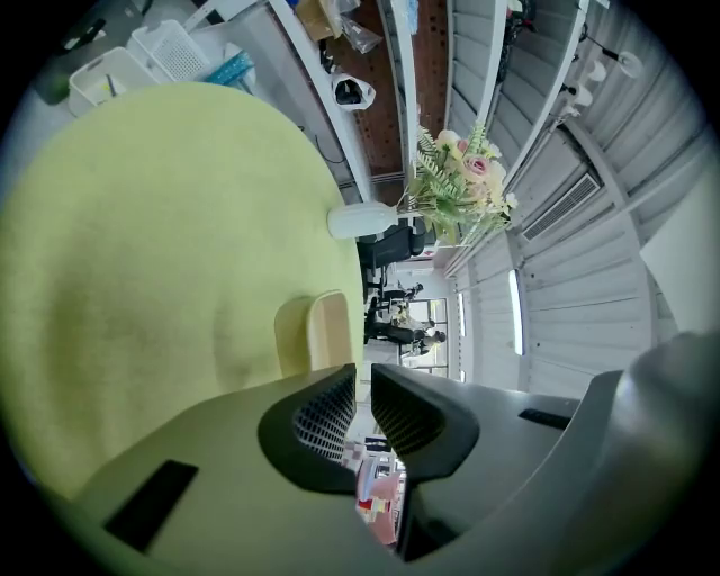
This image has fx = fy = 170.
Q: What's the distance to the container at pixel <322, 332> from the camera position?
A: 265 mm
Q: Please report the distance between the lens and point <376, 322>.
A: 2474 mm
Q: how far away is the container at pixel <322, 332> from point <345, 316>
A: 49 mm
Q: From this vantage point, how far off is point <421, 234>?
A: 1717 mm
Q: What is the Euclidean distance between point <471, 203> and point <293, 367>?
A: 315 mm
